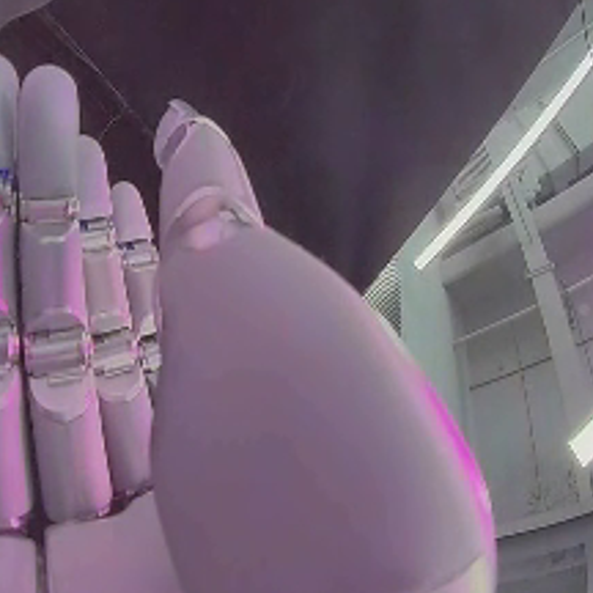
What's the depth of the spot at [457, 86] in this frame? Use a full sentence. Along the camera's viewing axis, the spot at [457, 86] is 119 cm out.
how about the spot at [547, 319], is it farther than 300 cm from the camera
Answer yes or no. no
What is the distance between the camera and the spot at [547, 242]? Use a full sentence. Along the camera's viewing axis, the spot at [547, 242] is 257 cm out.
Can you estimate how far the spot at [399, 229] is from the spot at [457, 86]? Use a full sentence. The actual distance between the spot at [457, 86] and the spot at [399, 229] is close to 48 cm.
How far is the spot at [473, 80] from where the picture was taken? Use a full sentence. From the lens, the spot at [473, 80] is about 119 cm away.
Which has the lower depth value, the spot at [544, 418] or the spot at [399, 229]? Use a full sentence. Between the spot at [544, 418] and the spot at [399, 229], the one closer to the camera is the spot at [399, 229].
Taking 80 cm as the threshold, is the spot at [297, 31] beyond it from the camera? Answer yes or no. yes
